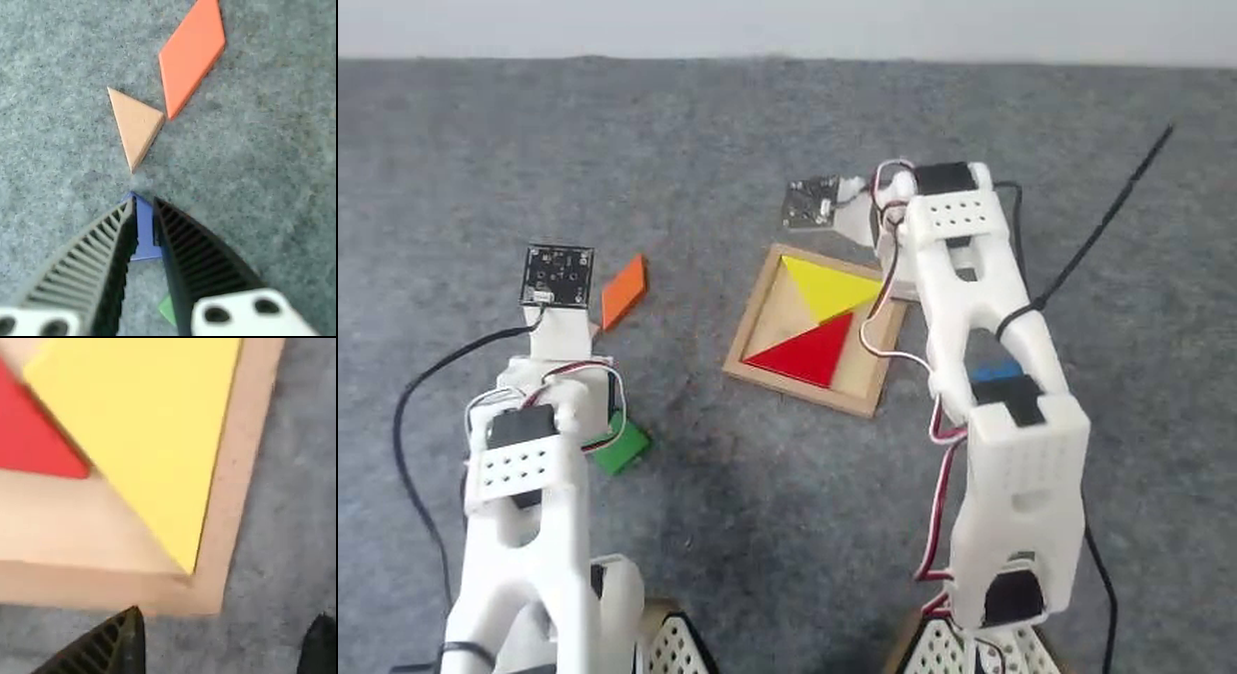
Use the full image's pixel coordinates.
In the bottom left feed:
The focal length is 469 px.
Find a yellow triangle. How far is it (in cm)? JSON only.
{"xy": [154, 404], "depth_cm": 12.3}
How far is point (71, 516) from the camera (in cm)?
13.8
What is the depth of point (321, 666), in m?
0.106
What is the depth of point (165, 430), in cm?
12.6
